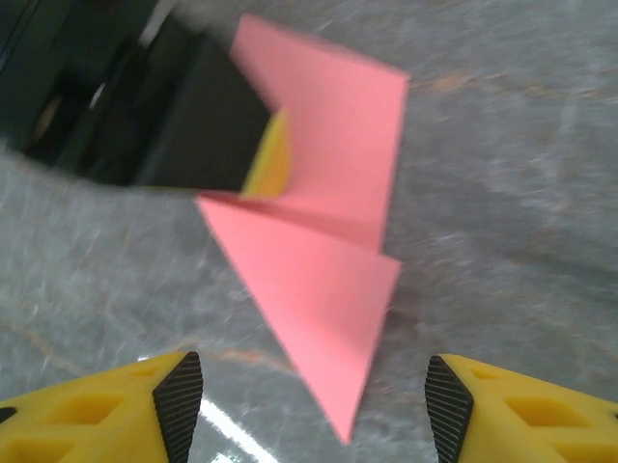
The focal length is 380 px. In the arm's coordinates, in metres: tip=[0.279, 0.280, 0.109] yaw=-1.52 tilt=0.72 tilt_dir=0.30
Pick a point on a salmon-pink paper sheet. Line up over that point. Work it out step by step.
Salmon-pink paper sheet: pixel (303, 248)
Spot straight below the gripper: (355, 346)
Gap right in the image ≈ -0.026 m
Gap up in the image ≈ 0.049 m
Image right, in the arm's axes = (cos(yaw), sin(yaw)) = (cos(-1.52), sin(-1.52)) = (0.051, -0.999)
Image up, in the arm's axes = (-sin(yaw), cos(yaw)) = (0.999, 0.051)
Move = gap right × image right + gap up × image up = -0.026 × (0.051, -0.999) + 0.049 × (0.999, 0.051) = (0.048, 0.028) m
New position = tip + move = (0.279, 0.280) + (0.048, 0.028) = (0.327, 0.308) m
Distance to move = √(0.048² + 0.028²) = 0.056 m
Already lined up (within 0.02 m)? 0.056 ≥ 0.02, so no
